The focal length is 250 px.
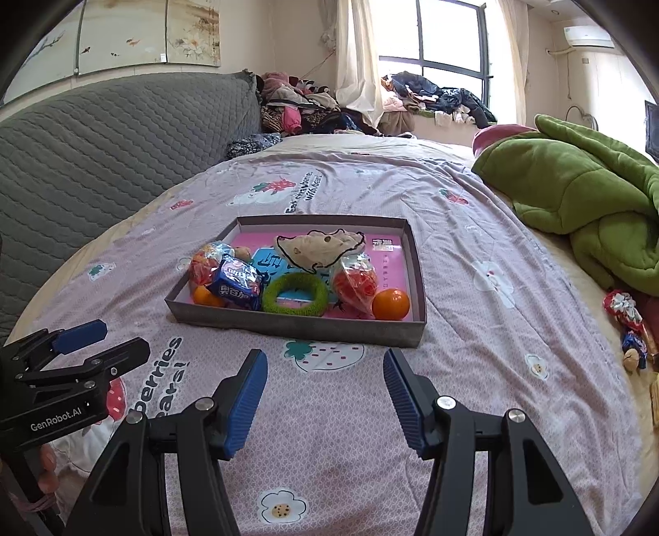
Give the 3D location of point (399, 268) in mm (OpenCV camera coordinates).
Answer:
(98, -27, 334)

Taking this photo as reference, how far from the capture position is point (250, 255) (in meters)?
0.358

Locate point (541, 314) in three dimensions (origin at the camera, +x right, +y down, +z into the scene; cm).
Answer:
(27.6, 3.4, 23.8)

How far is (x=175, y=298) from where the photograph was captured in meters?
0.287

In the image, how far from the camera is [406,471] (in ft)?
0.468

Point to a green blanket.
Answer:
(585, 190)

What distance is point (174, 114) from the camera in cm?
76.7

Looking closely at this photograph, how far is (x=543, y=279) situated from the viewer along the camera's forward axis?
0.281 m

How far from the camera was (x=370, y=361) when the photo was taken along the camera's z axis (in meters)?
0.225

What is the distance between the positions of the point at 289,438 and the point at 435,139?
9.671 feet

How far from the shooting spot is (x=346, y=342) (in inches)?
9.83

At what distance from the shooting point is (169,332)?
0.268 metres

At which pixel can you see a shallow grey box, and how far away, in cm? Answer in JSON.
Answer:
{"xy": [288, 324], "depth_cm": 24.7}

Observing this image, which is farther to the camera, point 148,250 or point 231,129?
point 231,129

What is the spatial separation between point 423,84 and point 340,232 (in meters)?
3.170

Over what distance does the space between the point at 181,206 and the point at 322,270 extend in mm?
522

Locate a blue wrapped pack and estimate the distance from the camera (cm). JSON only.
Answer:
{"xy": [237, 283], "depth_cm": 27.1}

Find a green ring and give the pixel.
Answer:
(295, 294)

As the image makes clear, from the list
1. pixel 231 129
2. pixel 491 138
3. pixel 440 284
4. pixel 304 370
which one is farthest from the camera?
pixel 231 129

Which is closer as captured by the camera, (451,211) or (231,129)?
(451,211)

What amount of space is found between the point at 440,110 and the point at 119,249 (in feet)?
9.745
